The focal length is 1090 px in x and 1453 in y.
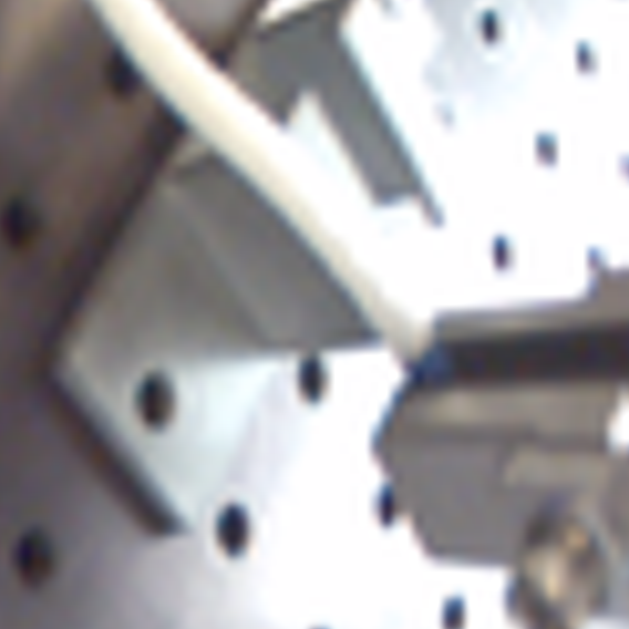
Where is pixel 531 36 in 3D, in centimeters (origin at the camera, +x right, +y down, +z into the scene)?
(4.5, -4.4, 22.1)

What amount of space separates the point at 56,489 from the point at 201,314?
29 mm

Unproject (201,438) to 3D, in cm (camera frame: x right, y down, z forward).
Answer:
(-1.6, 1.3, 15.6)

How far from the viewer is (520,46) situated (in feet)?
0.718

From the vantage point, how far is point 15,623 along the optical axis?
13.9 cm

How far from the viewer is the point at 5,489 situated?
0.139 m

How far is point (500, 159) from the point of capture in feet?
0.697

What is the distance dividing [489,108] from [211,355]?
8.0 cm

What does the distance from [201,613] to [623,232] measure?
0.131 metres

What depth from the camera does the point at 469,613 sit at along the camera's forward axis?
0.201 metres

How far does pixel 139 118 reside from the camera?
0.156m

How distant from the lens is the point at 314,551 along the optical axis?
17.5cm

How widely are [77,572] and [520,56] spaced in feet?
0.408

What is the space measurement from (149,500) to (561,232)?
4.32 inches

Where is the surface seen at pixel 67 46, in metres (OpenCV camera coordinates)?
(-0.034, -0.029, 0.148)

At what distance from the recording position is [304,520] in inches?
6.84

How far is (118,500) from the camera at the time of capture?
0.151m
